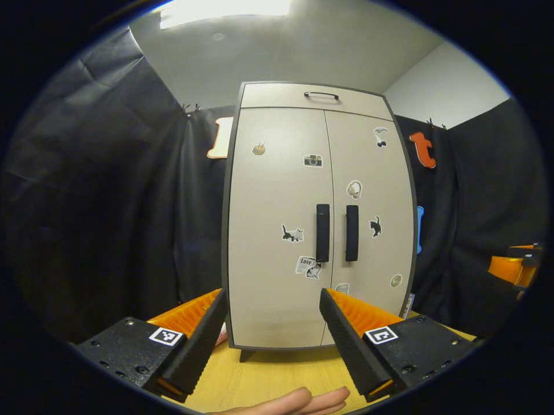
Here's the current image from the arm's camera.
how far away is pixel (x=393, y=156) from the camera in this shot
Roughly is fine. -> 43 centimetres.
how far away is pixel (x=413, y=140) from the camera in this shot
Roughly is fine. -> 75 centimetres.
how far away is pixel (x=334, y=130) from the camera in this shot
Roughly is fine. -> 45 centimetres.
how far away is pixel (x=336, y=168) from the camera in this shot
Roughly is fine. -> 43 centimetres.
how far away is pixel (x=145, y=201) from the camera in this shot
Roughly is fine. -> 63 centimetres.
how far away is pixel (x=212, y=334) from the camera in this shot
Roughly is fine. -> 9 centimetres.
